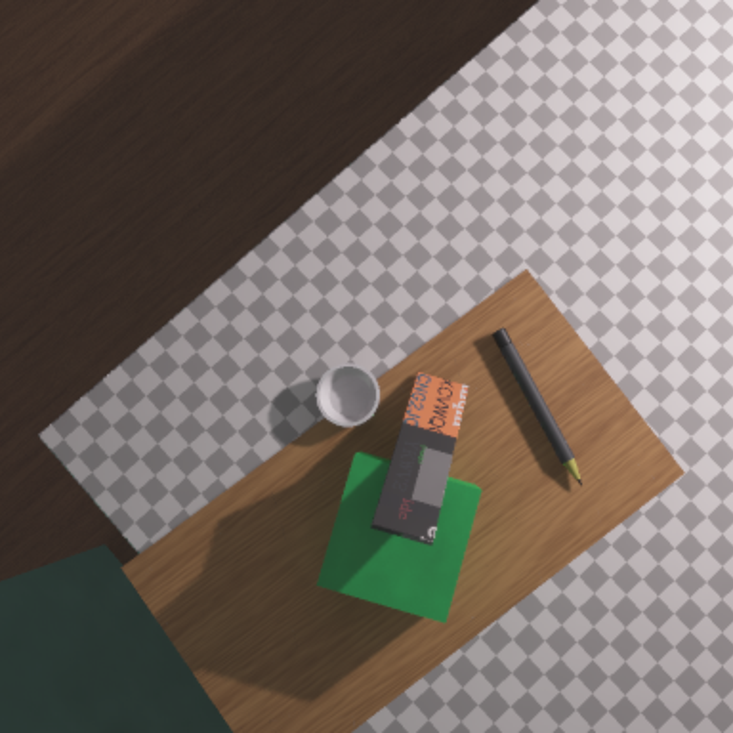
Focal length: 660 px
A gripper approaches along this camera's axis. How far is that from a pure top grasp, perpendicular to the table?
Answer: Roughly 7°
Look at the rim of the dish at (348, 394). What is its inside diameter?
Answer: Roughly 4.7 centimetres
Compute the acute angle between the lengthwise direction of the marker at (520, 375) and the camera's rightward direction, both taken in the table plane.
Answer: Roughly 63°
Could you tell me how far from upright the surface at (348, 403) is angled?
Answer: Roughly 89°
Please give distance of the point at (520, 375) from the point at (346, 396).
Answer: Roughly 14.8 centimetres
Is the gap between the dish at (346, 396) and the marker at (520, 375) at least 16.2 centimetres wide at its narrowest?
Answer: No
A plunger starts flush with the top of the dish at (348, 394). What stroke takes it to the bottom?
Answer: Roughly 1.6 centimetres
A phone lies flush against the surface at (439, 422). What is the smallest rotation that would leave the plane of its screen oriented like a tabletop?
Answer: Roughly 37°
